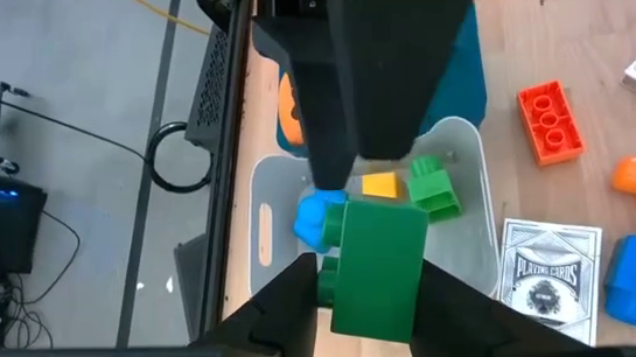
Which way, left or right, should you tell someone standing behind the camera and facing the same way to turn so the pale grey rectangular bin at (x=470, y=237) is straight ahead?
Answer:
right
Considering only the yellow brick at (x=381, y=186) and the green studded plastic brick at (x=377, y=271), is the yellow brick at (x=381, y=186) in the foreground or the background?
Answer:
the background
If the two were slid sideways, each keeping its distance from the camera, until they overlapped in the picture, which of the green studded plastic brick at (x=377, y=271) or the smaller green brick at (x=435, y=189) would be partly hidden?
Answer:
the smaller green brick
